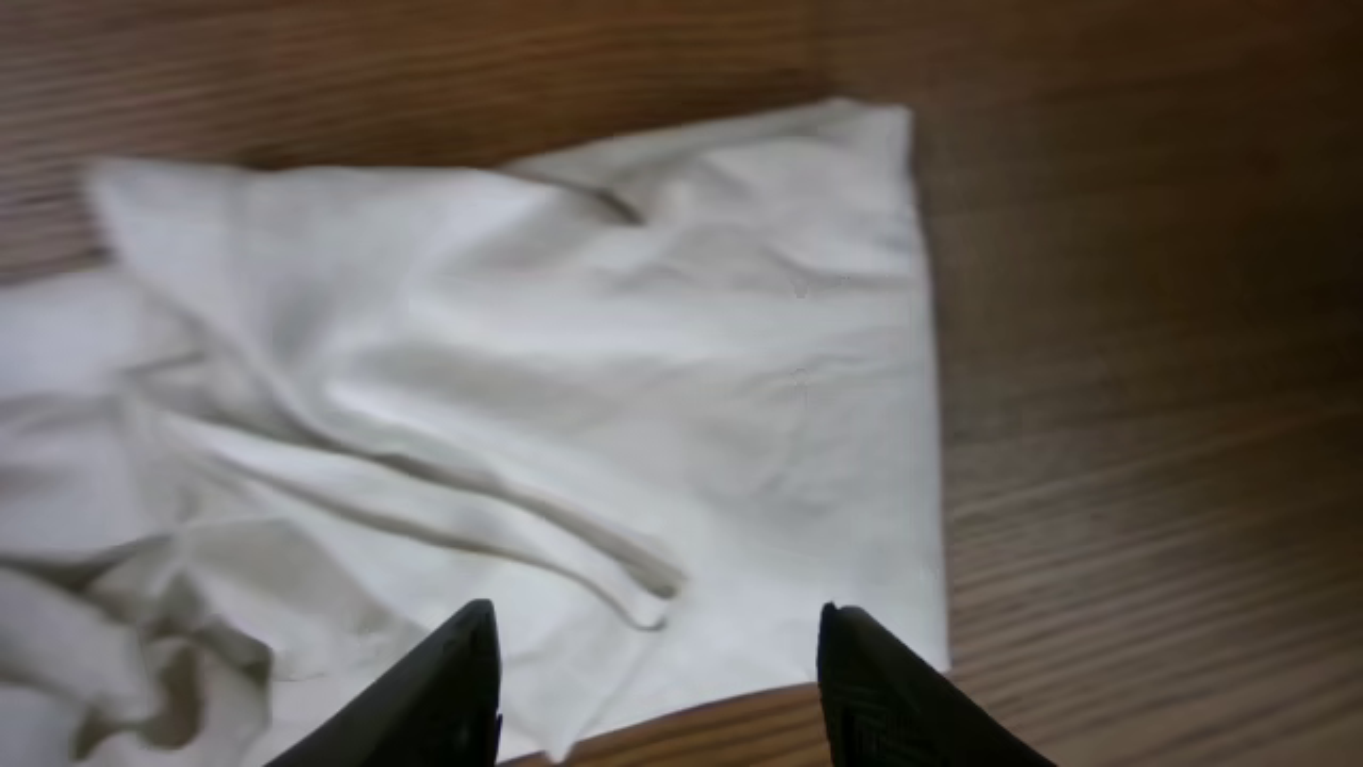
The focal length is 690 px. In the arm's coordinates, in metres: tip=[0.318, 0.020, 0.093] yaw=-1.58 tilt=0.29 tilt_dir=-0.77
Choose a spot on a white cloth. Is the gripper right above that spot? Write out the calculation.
White cloth: pixel (537, 384)
Spot straight below the gripper: (613, 462)
Error right in the picture ≈ -0.017 m
Error up in the picture ≈ 0.019 m
Picture right, in the arm's axes = (cos(yaw), sin(yaw)) = (cos(-1.58), sin(-1.58)) = (-0.009, -1.000)
Picture up, in the arm's axes = (-sin(yaw), cos(yaw)) = (1.000, -0.009)
Move = error right * picture right + error up * picture up = -0.017 * (-0.009, -1.000) + 0.019 * (1.000, -0.009) = (0.019, 0.017) m
Goal = tip + move = (0.318, 0.020) + (0.019, 0.017) = (0.337, 0.037) m
Length of the move = sqrt(0.019^2 + 0.017^2) = 0.025 m
Lined up (within 0.02 m)? 0.025 >= 0.02, so no
